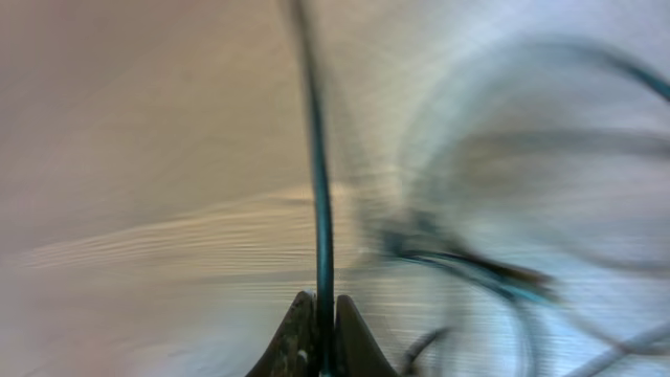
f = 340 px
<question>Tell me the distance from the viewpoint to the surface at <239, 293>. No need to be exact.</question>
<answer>33 centimetres</answer>
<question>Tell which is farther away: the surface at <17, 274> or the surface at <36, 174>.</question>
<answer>the surface at <17, 274></answer>
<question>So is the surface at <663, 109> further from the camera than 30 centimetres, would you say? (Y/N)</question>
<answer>N</answer>
